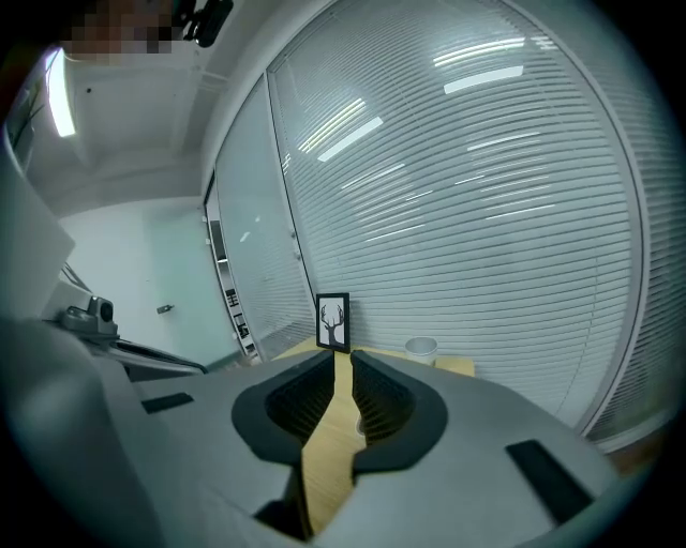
straight-line distance pixel column 429, row 229 to pixel column 204, row 249 (metres) = 2.542
farther one between pixel column 285, row 209 and pixel column 204, row 249 = pixel column 204, row 249
distant one of pixel column 241, row 336, pixel column 262, row 143 = pixel column 241, row 336
Distance (pixel column 262, row 143, pixel column 230, row 171) (metres) = 0.529
d(pixel column 285, row 209, pixel column 300, row 253) (metres) = 0.201
depth at pixel column 429, row 229 (metres) = 0.379
pixel column 230, row 171 observed depth (metres) = 1.003
measured depth of pixel column 300, row 253 (metres) = 0.646
